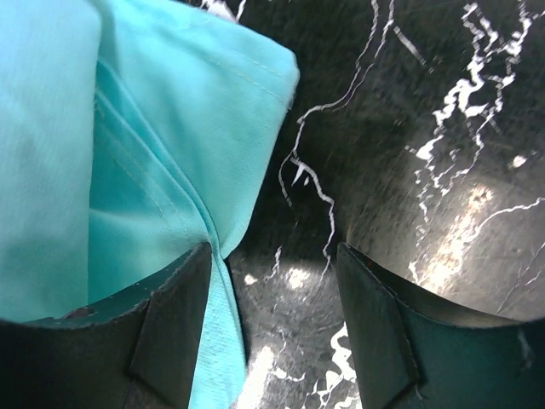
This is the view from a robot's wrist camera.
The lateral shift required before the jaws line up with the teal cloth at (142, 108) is 2.1 in to the left.
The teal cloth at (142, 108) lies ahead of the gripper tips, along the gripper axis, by 1.6 in.
